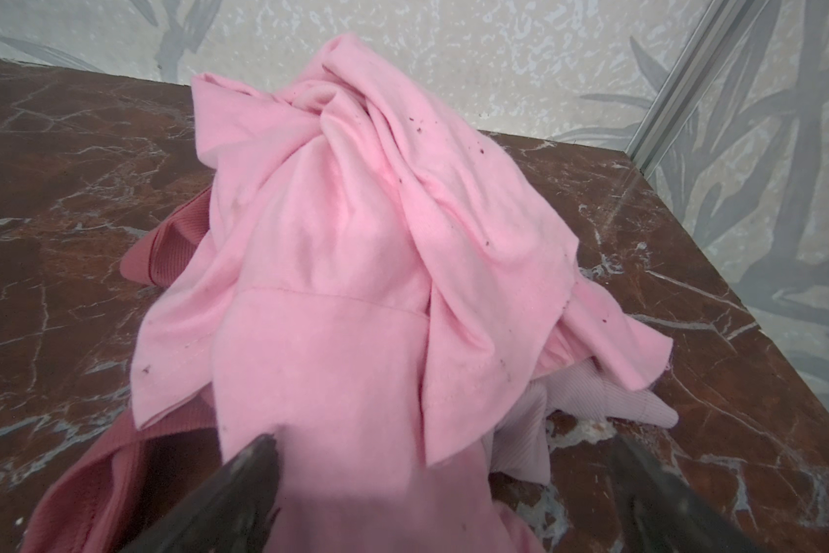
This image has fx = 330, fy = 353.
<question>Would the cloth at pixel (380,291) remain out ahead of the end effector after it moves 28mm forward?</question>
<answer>Yes.</answer>
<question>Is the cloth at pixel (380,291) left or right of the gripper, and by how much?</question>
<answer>Left by 2.0cm.</answer>
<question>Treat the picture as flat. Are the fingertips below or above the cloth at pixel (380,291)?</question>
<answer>Below.</answer>
